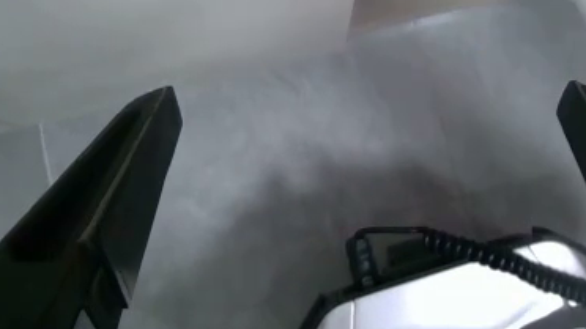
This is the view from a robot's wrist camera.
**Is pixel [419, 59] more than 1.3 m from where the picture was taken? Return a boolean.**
False

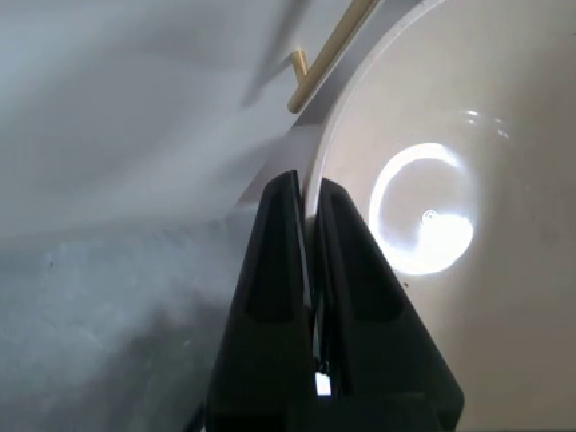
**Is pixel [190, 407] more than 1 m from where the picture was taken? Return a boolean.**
False

